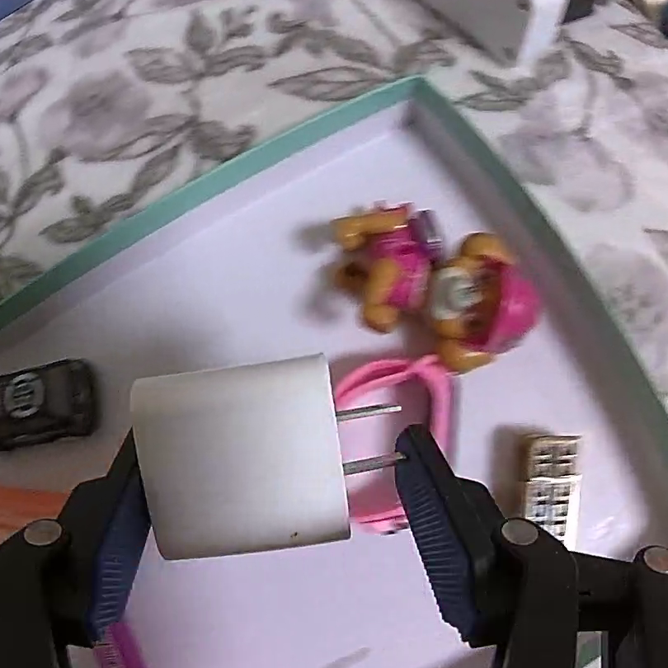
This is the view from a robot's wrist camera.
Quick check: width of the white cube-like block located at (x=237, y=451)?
About 4.0 centimetres.
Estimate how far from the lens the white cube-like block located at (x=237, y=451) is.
9.7 centimetres.
